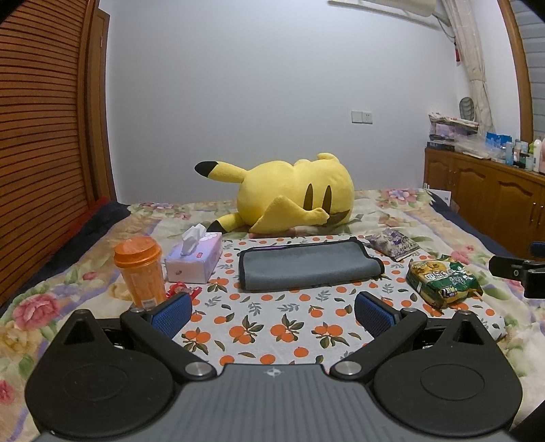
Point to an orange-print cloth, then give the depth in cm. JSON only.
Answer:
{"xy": [273, 326], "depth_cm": 38.9}

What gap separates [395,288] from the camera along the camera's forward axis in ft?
1.535

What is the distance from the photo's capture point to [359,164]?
1825 millimetres

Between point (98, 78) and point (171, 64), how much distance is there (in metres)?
0.607

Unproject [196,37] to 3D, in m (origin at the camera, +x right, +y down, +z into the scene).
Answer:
(-0.584, -1.479, 1.386)

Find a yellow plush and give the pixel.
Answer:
(293, 197)

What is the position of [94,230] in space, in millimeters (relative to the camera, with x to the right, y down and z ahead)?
(-620, -17, 710)

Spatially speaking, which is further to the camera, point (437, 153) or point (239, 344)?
point (437, 153)

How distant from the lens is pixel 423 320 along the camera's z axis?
0.084 meters

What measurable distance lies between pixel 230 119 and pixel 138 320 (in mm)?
1823

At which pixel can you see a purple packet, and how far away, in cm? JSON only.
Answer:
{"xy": [393, 243], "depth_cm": 60.2}

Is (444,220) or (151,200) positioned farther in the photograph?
(151,200)

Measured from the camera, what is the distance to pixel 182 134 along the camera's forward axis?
1677 mm

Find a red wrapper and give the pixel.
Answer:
[182, 288]

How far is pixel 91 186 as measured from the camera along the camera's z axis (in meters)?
0.808

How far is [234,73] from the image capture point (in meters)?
1.535

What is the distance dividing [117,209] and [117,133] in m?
1.219

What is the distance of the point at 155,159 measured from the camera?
1732 millimetres

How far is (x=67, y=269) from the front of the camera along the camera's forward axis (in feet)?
1.615

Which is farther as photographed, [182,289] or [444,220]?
[444,220]

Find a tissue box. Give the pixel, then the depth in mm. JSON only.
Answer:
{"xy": [196, 260], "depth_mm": 494}

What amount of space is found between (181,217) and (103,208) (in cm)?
33.0

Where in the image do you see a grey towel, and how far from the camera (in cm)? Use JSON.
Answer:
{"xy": [307, 265], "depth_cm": 54.1}
